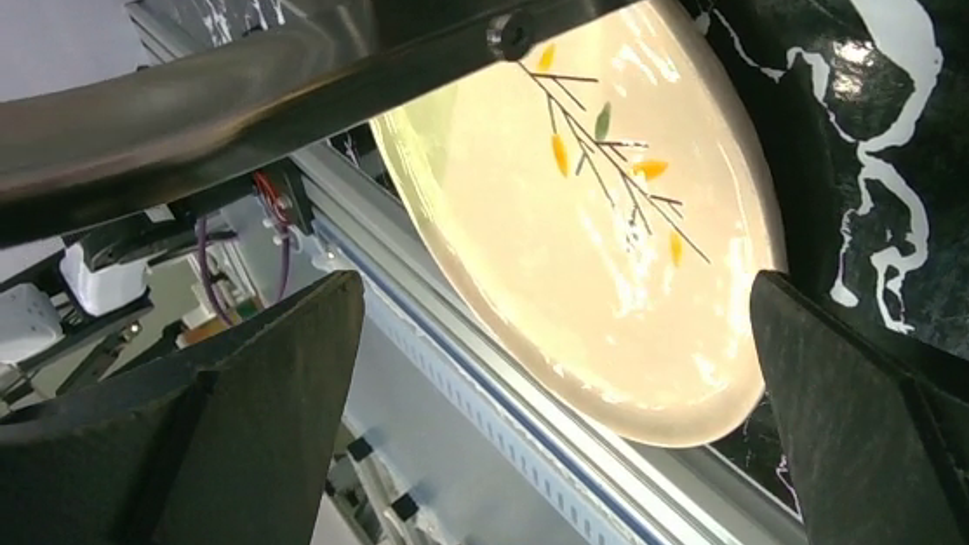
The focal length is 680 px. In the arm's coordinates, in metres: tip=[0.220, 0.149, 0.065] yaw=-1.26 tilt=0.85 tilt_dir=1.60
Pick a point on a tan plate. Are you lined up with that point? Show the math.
Tan plate: at (585, 188)
Spot straight below the gripper: (704, 187)
Error right in the image ≈ -0.045 m
Error up in the image ≈ -0.025 m
Image right, in the arm's axes = (cos(yaw), sin(yaw)) = (cos(-1.26), sin(-1.26)) = (0.306, -0.952)
Image up, in the arm's axes = (-sin(yaw), cos(yaw)) = (0.952, 0.306)
Move = error right × image right + error up × image up = -0.045 × (0.306, -0.952) + (-0.025) × (0.952, 0.306) = (-0.038, 0.035) m
Target = tip + move = (0.220, 0.149) + (-0.038, 0.035) = (0.182, 0.184) m
Distance to move = √((-0.038)² + 0.035²) = 0.052 m
Lined up (within 0.02 m)? 0.052 ≥ 0.02, so no
